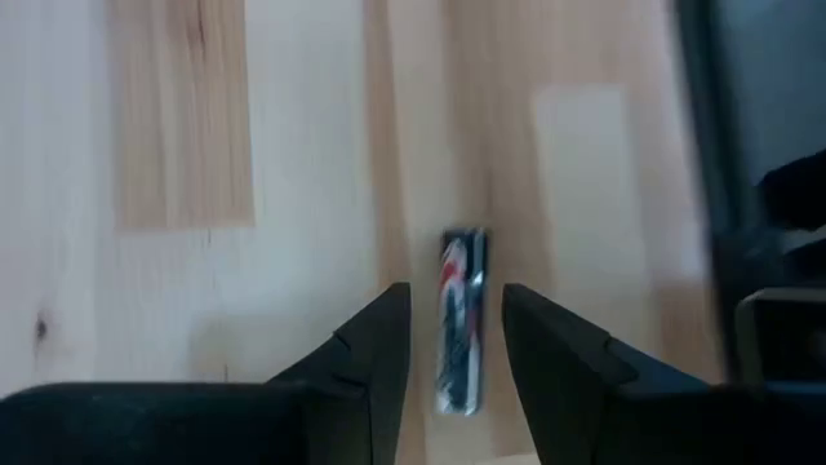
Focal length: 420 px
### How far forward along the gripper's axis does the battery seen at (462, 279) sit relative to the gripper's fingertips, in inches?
0.3

